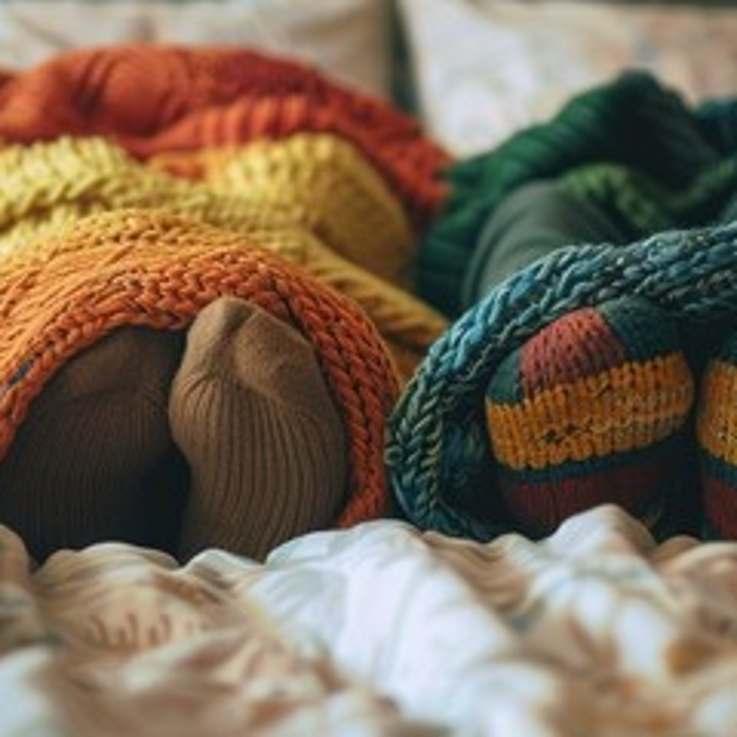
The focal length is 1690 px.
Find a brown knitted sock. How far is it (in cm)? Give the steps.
Location: (256, 434)
Endpoints: (234, 299), (268, 551)
Size in pixels = sqrt((268 - 234)^2 + (551 - 299)^2) = 254 px
Real size: about 12.2 cm
Distance = focal length * real size / size in pixels = 1690 * 12.2 / 254 = 81.2 cm
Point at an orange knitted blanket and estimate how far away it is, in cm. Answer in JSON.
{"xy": [56, 96], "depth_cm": 121.6}
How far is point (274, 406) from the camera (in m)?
0.804
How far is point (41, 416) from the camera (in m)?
0.811
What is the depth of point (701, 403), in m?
0.846
